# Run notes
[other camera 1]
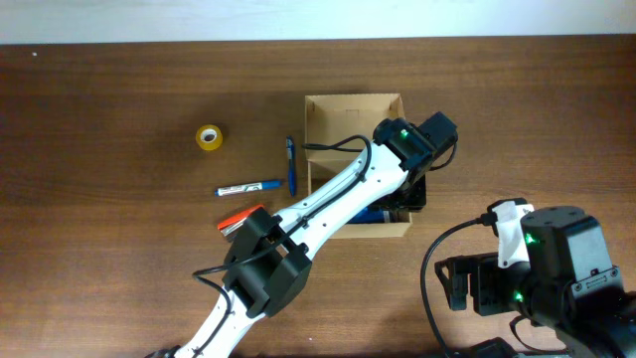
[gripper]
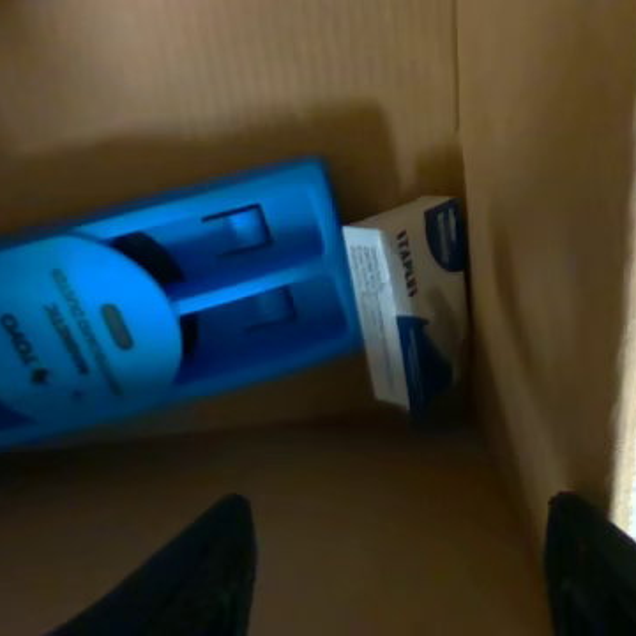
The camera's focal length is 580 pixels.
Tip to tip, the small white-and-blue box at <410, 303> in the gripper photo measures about 55 millimetres.
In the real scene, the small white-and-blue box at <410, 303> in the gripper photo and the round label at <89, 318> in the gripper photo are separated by 80 millimetres, point to point.
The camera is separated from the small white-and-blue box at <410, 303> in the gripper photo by 149 millimetres.
